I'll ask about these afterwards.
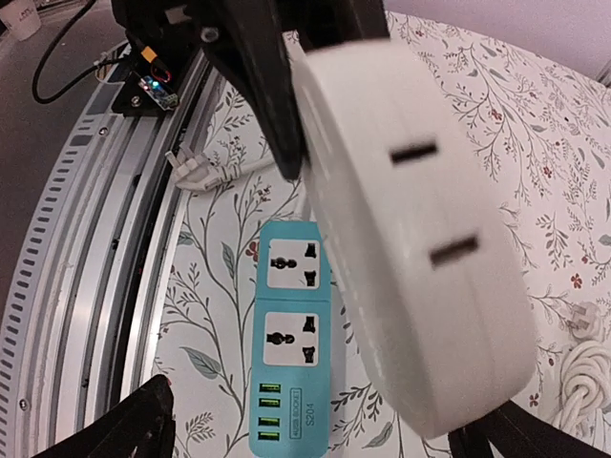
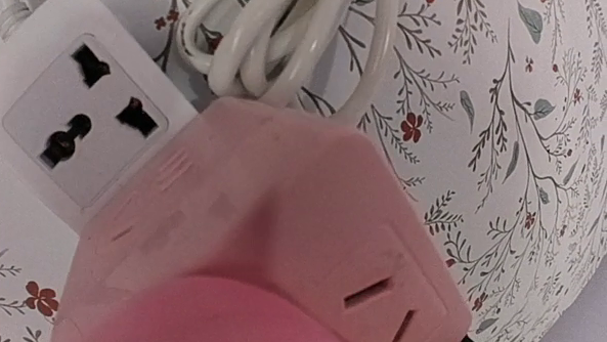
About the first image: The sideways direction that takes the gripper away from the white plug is left.
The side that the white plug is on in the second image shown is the left.
